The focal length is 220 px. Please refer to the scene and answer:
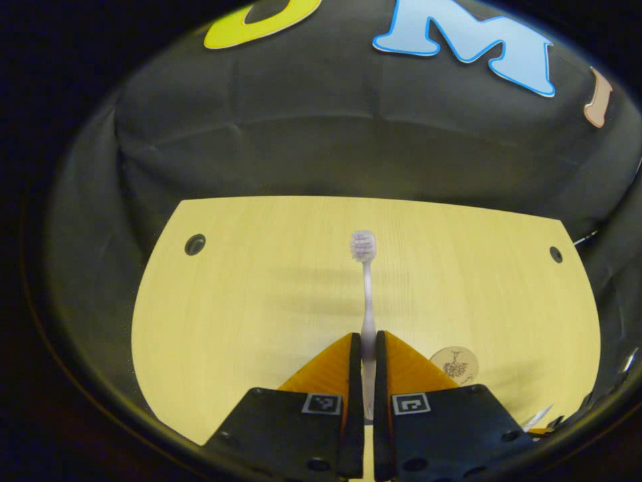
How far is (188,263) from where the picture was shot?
410mm

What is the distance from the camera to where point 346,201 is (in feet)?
1.622

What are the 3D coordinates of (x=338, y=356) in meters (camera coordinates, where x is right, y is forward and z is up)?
(0.007, 0.101, -0.072)

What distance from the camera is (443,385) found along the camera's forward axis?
0.197ft

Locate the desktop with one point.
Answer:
(234,294)

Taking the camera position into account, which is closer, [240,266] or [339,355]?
[339,355]

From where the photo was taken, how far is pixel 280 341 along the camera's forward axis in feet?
1.018

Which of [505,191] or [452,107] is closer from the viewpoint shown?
[452,107]

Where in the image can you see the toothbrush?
(366, 294)

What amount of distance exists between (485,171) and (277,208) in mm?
539

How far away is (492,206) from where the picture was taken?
47.3cm

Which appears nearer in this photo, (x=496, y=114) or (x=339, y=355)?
(x=339, y=355)

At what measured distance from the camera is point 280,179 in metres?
0.541

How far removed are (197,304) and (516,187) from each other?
33.97 inches

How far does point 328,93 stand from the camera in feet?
1.119

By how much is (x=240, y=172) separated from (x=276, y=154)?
128 mm

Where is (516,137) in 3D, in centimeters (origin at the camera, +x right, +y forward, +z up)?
(45.3, 28.5, 29.9)

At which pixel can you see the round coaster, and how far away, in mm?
(454, 365), 243 mm

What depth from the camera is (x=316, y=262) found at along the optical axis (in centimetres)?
39.9

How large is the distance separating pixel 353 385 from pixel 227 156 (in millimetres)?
607
